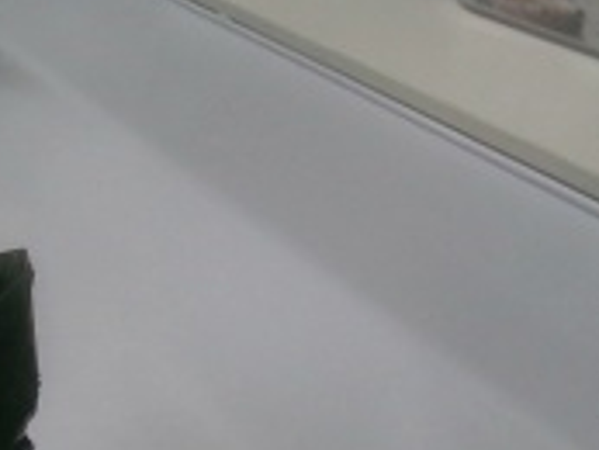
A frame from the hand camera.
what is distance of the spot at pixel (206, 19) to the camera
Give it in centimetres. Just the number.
39.6

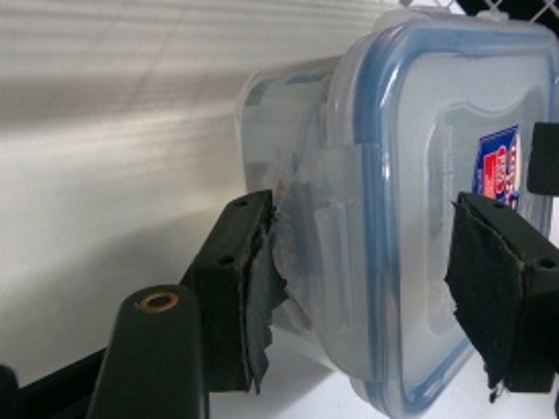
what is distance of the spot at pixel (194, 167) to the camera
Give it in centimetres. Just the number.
15.2

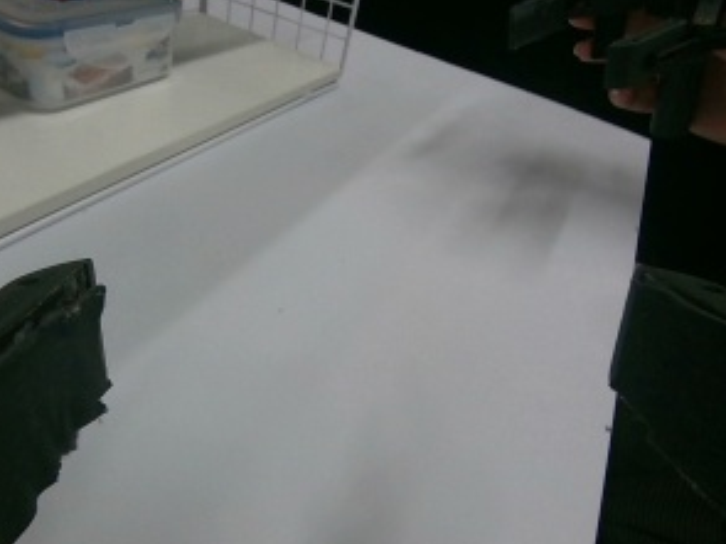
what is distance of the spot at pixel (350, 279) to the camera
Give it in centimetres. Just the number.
26.6

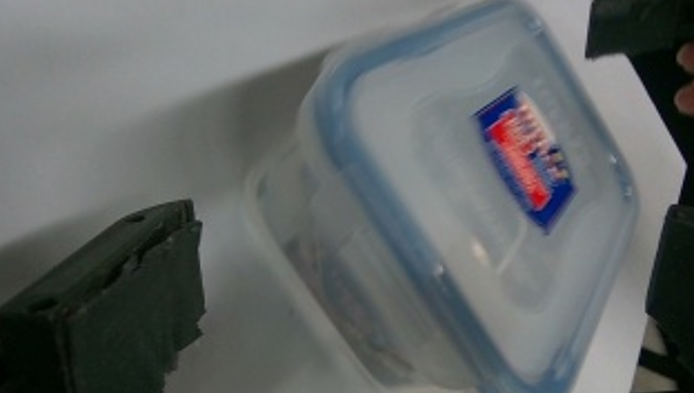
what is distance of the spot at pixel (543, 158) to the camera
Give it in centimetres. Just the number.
13.4

